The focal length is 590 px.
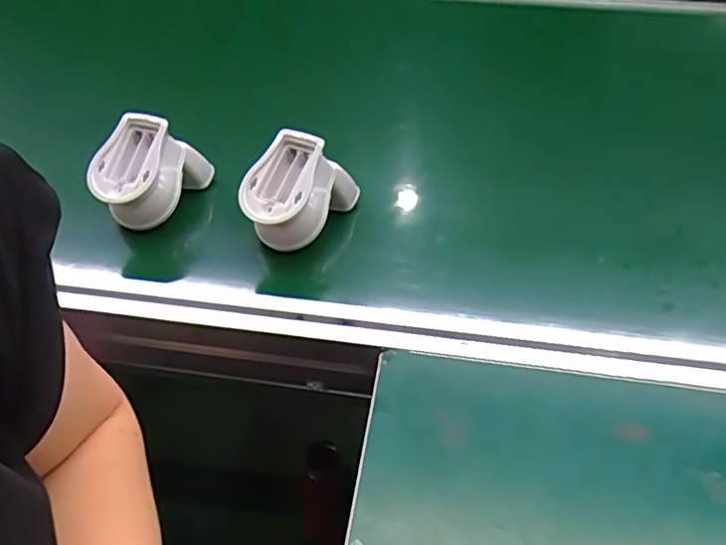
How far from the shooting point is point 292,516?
904 millimetres

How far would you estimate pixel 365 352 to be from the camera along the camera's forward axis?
1.420 feet

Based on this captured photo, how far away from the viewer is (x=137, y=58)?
118.3 cm

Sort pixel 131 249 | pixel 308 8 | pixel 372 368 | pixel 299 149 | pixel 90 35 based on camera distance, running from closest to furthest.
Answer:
pixel 372 368, pixel 299 149, pixel 131 249, pixel 308 8, pixel 90 35

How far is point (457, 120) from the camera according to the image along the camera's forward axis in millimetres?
799

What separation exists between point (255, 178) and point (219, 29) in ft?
2.38

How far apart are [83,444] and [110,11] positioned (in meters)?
1.13

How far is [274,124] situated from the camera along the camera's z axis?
41.88 inches

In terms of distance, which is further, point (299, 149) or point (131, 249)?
point (131, 249)

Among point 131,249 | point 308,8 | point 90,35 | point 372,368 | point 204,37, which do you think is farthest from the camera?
point 90,35

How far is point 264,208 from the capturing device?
1.606ft

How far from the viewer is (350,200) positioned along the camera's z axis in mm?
544

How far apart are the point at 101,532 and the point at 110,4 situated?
1.18 meters

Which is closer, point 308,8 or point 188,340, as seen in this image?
point 188,340

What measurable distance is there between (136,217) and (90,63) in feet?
2.79

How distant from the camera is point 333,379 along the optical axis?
458 millimetres

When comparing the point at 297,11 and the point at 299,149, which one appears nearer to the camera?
the point at 299,149

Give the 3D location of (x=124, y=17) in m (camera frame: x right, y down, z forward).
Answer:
(-0.482, -0.517, 1.193)

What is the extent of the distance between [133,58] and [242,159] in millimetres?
317

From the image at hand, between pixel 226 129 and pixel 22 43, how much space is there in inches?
20.23

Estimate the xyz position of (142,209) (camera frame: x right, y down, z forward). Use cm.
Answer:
(-20.3, -5.8, 54.3)

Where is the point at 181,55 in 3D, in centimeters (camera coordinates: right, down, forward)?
(-34.9, -41.8, 113.2)

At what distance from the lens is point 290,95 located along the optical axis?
100.2 cm
